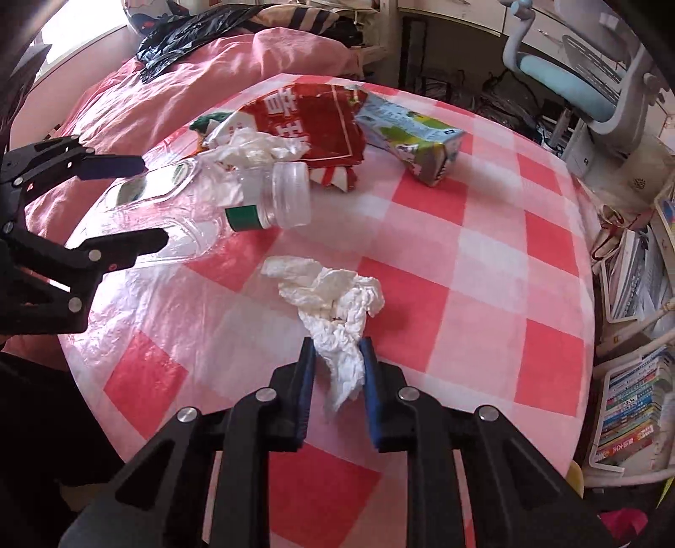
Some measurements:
Question: Give the depth of the crumpled white tissue at [333, 304] relative to the camera. Give it in mm. Use a full sentence.
Answer: The crumpled white tissue at [333, 304] has a depth from the camera of 133 mm.

Question: Estimate the distance from the camera to the point at [251, 288]. Give it in mm. Use a full sentence.
Answer: The camera is separated from the point at [251, 288] by 151 mm.

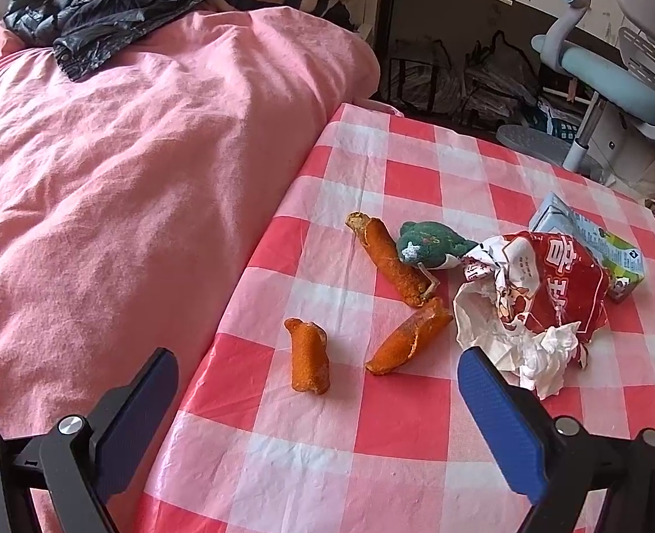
Question: Give the depth of the short curled orange peel at [308, 355] relative to the camera. Give it in mm. Use a full sentence.
Answer: The short curled orange peel at [308, 355] has a depth from the camera of 195 mm.

Question: Estimate the distance from the camera to the small crumpled green wrapper at [427, 242]. Give it in mm. Use a full sentence.
Answer: The camera is separated from the small crumpled green wrapper at [427, 242] by 233 mm.

